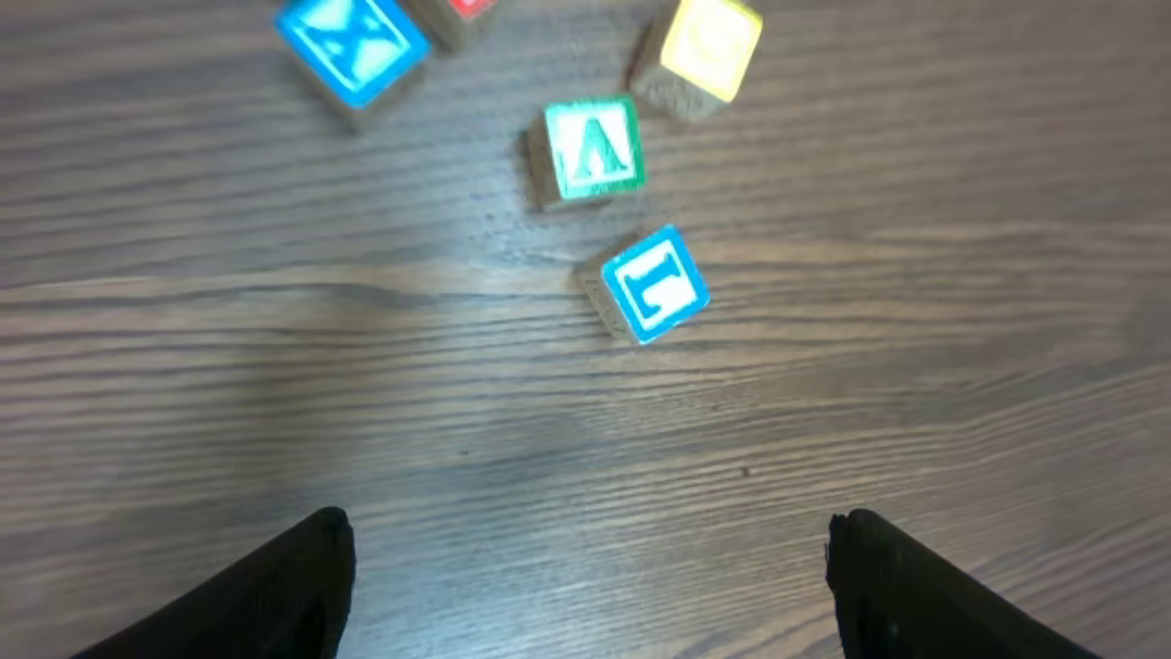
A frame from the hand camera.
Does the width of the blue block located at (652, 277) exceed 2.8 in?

No

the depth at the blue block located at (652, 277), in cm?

19.7

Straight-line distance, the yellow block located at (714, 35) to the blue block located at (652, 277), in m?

0.083

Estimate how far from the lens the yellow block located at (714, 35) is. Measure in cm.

19.6

